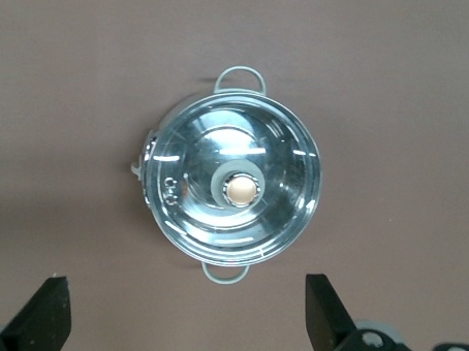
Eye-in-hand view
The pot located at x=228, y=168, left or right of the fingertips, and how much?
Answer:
right by 3.3 cm
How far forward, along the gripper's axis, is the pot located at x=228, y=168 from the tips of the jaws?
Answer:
34.9 cm
